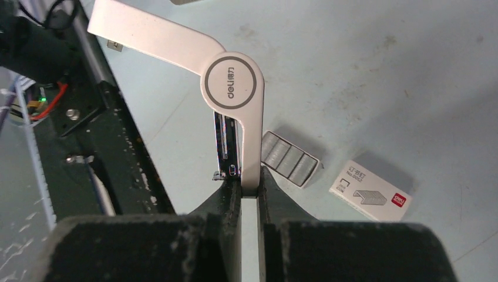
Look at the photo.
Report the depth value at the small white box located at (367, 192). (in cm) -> 19.7 centimeters.
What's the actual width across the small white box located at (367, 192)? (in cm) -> 3.0 centimeters.
